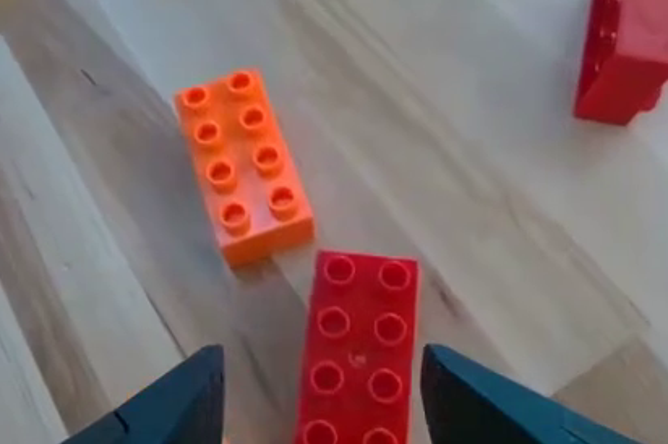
A horizontal line sweeps down the photo from the top edge. Which of the red block at 357,363 or the small orange block at 253,192 does it touch first?
The small orange block.

After rotating this photo by 360 degrees, is the small orange block at 253,192 to the left or right of the red block at 357,363?
Left.

